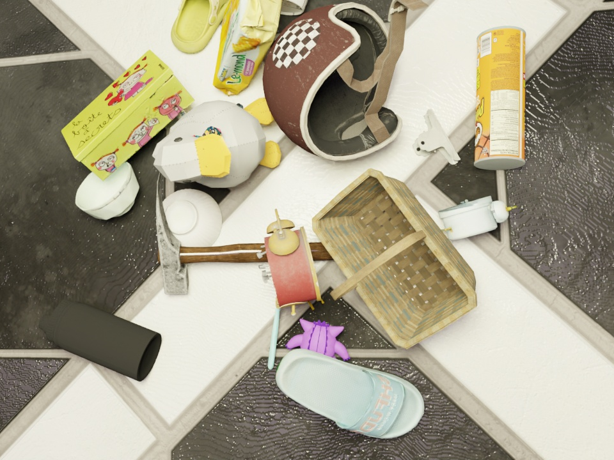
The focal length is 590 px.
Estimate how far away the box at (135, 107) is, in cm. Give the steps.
Opposite edges: (74, 159), (172, 71)
Actual span across the view ≈ 22.9 cm
Span in the image = sqrt((172 - 74)^2 + (159 - 71)^2) = 132 px
Depth = focal length * actual span / span in the image = 590 * 22.9 / 132 = 102.4 cm
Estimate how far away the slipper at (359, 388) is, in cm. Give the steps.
Opposite edges: (275, 374), (421, 417)
Actual span across the view ≈ 23.3 cm
Span in the image = sqrt((421 - 275)^2 + (417 - 374)^2) = 152 px
Depth = focal length * actual span / span in the image = 590 * 23.3 / 152 = 90.4 cm
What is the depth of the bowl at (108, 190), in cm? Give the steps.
Opposite edges: (75, 203), (139, 184)
Actual span across the view ≈ 11.8 cm
Span in the image = sqrt((139 - 75)^2 + (203 - 184)^2) = 67 px
Depth = focal length * actual span / span in the image = 590 * 11.8 / 67 = 103.9 cm
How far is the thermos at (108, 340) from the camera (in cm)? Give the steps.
Opposite edges: (45, 316), (154, 362)
Actual span across the view ≈ 20.4 cm
Span in the image = sqrt((154 - 45)^2 + (362 - 316)^2) = 118 px
Depth = focal length * actual span / span in the image = 590 * 20.4 / 118 = 102.0 cm
